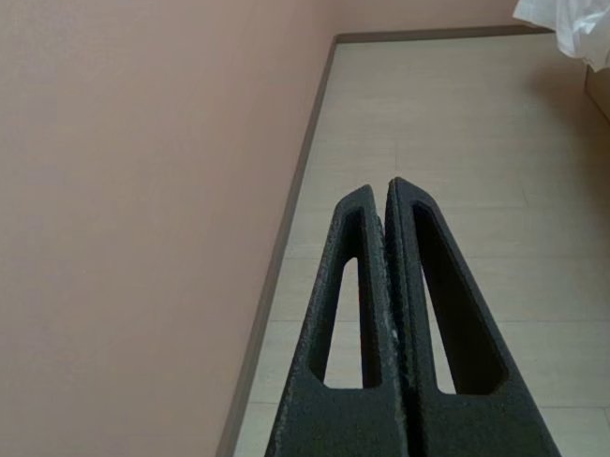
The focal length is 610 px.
So how far is the surface at <80, 122> from the surface at <500, 225>?
Answer: ~3.5 feet
What's the additional depth of the surface at <559, 155> compared with the surface at <136, 216>?
Answer: ~3.3 feet
Distance of the surface at <466, 191> relative to the surface at <136, 216>?
Answer: ~3.5 feet
What's the z-distance of the surface at <466, 191> from the camera?
Answer: ~5.0 feet
Which lies at a shorter distance from the camera: the surface at <567, 411> or the surface at <80, 122>?
Answer: the surface at <80, 122>
